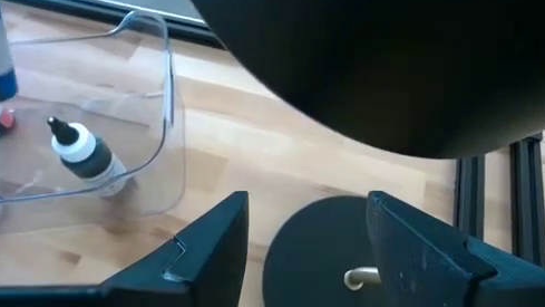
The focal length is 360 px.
Q: From the camera's point of view, is the point at (415, 240) more than 2.2 inches away? Answer yes or no.
A: Yes.
Q: Give me the range from the camera to the point at (196, 275). Answer in a sentence.
A: It's 2.4 inches away.
Q: I'm checking: the point at (153, 36) further than 40 inches from the camera? Answer yes or no.
A: No.
Q: The point at (253, 150) closer than 10 inches to the lens? Answer yes or no.
A: No.
